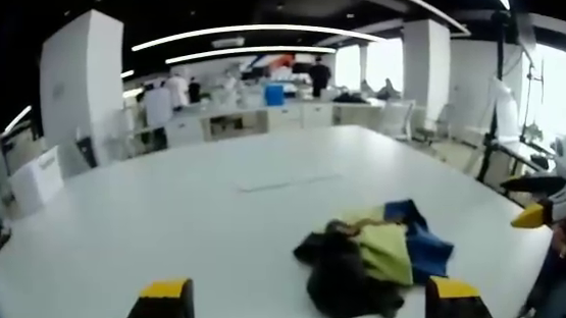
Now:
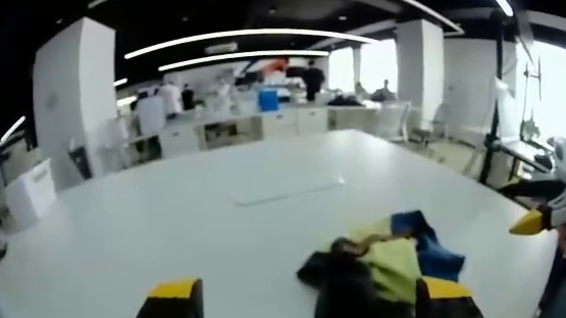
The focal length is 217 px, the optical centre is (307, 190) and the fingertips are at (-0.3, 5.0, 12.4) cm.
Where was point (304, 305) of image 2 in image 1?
[298, 280]
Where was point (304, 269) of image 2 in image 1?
[300, 248]
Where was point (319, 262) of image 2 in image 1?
[314, 242]
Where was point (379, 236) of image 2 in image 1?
[372, 221]
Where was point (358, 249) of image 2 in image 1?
[350, 230]
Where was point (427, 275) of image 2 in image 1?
[416, 260]
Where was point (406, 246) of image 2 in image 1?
[396, 231]
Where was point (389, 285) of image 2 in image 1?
[377, 264]
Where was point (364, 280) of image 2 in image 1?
[354, 259]
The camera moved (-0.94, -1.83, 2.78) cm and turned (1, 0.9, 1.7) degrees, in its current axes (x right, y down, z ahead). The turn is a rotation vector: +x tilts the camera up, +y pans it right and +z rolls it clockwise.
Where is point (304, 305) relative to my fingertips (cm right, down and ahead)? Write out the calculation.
Match in image 1: (298, 280)
Lens distortion: too large to triangulate
Estimated depth: about 26.5 cm
Right of the camera: about -0.5 cm
Down from the camera: about 15.6 cm
From the fingertips = (right, down, depth) - fingertips = (-0.5, 15.6, 26.5) - (-0.3, 5.0, 12.4) = (-0.2, 10.6, 14.1) cm
Between the fingers? no
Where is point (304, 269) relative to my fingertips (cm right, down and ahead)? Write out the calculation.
Match in image 1: (300, 248)
Lens distortion: too large to triangulate
Estimated depth: about 30.6 cm
Right of the camera: about -0.5 cm
Down from the camera: about 11.8 cm
From the fingertips = (right, down, depth) - fingertips = (-0.5, 11.8, 30.6) - (-0.3, 5.0, 12.4) = (-0.2, 6.8, 18.2) cm
Between the fingers? no
